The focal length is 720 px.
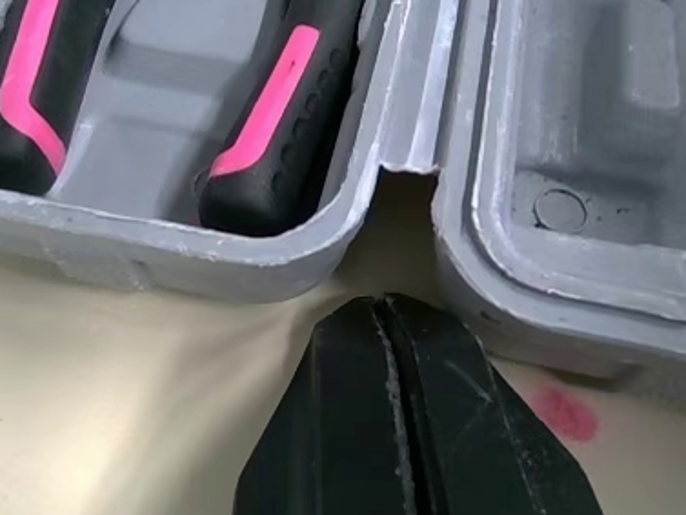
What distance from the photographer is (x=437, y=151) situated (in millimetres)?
90

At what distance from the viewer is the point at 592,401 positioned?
95 mm

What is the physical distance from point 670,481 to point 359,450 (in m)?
0.050

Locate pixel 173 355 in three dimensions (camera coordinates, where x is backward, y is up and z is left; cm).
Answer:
(-9.6, -1.3, 2.3)

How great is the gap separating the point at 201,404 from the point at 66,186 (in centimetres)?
3.6

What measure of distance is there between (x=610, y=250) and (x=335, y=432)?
0.040 meters

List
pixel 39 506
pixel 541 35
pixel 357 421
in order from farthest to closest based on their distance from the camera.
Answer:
pixel 541 35 > pixel 39 506 > pixel 357 421

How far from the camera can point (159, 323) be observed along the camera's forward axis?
98 mm

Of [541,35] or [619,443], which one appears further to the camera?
[541,35]

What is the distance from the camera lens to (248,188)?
0.291 ft

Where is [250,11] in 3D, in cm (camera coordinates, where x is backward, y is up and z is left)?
(-10.9, 3.8, 1.4)

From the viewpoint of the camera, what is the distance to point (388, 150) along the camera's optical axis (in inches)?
3.53

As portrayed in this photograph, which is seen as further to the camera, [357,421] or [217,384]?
[217,384]

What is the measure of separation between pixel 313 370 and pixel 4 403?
1.80 inches

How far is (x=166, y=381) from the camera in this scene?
0.311 feet

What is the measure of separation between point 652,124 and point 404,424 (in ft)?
0.203

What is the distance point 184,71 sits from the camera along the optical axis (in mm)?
106

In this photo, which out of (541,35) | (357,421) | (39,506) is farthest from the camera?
(541,35)

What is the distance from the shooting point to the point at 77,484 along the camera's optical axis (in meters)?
0.089

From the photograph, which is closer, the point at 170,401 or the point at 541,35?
the point at 170,401

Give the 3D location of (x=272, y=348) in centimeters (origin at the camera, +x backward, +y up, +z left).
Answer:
(-9.7, -1.2, 1.0)

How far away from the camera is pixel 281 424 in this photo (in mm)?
71
